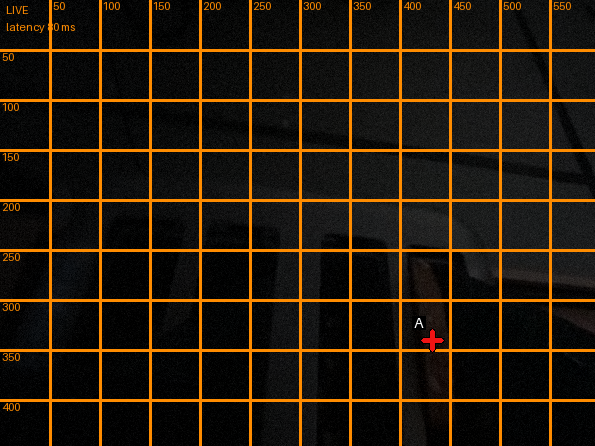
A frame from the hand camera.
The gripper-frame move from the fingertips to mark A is 0.036 m to the right, 0.059 m down and 0.061 m forward.
